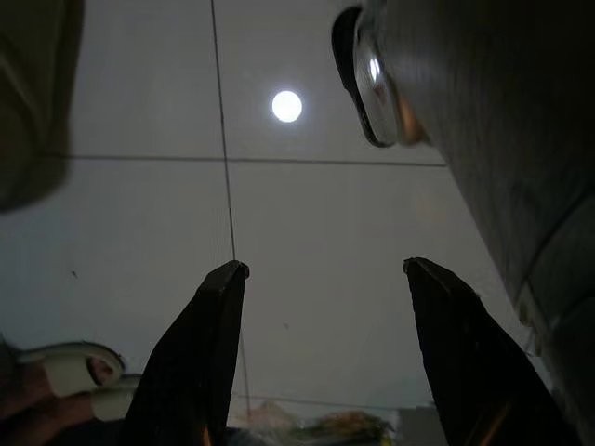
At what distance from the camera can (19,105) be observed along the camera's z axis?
0.48 m

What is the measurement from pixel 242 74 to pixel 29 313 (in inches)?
28.62

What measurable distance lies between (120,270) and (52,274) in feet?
0.52

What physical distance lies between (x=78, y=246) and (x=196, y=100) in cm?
43.1

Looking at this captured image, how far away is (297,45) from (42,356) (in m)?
0.88

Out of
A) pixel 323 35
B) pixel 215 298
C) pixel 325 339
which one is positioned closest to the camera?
pixel 215 298

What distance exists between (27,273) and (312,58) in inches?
29.74

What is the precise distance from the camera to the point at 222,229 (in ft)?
2.33

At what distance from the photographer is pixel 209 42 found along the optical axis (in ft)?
1.90

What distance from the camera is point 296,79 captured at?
1.934ft

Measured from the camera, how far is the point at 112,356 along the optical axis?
86.6 cm

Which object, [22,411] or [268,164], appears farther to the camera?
[22,411]

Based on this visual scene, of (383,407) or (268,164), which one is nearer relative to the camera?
(268,164)

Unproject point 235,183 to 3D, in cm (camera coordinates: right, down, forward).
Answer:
(-11.4, -6.2, 67.0)

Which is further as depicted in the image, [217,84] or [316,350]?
[316,350]

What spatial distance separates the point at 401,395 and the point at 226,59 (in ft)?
2.55

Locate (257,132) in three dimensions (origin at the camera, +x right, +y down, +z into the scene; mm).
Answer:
(-71, -142, 629)

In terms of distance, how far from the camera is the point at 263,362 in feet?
2.76

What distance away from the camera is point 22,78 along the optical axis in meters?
0.48

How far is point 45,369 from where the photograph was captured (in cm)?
86.1

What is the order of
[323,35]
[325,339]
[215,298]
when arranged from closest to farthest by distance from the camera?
[215,298] → [323,35] → [325,339]

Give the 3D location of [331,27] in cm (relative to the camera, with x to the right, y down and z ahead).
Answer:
(4.5, -27.9, 55.4)

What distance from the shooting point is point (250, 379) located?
2.833 feet
